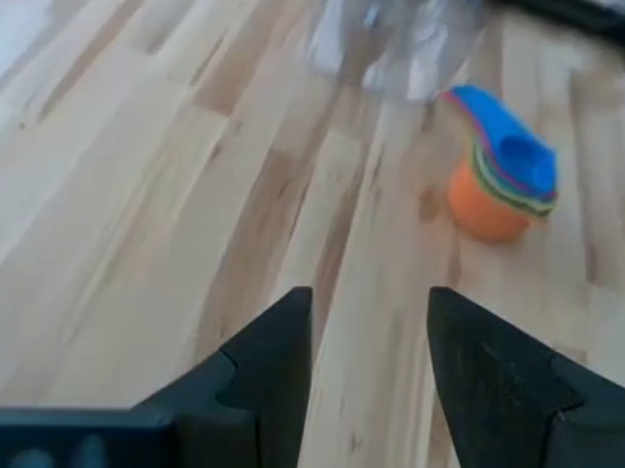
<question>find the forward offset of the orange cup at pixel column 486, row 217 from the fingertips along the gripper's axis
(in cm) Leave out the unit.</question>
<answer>31</answer>
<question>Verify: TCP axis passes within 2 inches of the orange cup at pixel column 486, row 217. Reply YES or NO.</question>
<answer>NO</answer>
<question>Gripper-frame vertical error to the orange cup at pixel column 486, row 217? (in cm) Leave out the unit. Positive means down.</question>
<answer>8</answer>
